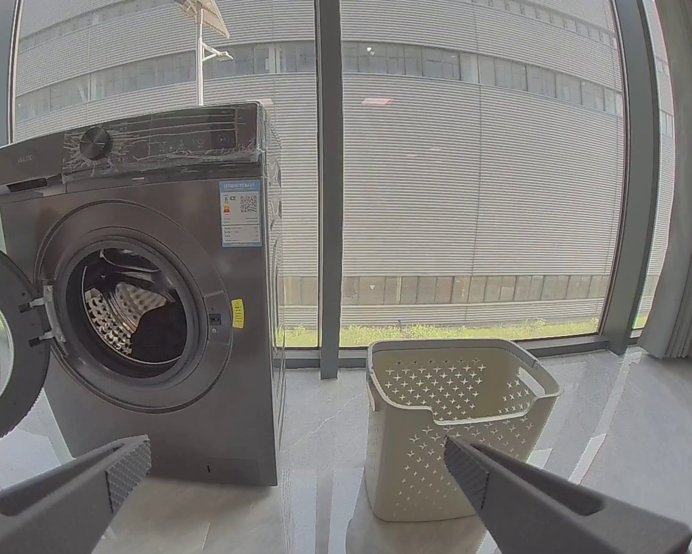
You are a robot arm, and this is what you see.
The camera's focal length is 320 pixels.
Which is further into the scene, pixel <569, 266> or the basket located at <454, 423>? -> That would be pixel <569, 266>.
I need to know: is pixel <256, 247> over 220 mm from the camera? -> yep
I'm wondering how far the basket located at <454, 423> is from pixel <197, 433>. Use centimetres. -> 51.6 cm or so.
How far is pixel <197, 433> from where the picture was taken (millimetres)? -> Maybe 592 mm.
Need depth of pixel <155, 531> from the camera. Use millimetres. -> Roughly 488 mm.
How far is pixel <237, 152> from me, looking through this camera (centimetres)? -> The depth is 44.8 cm.
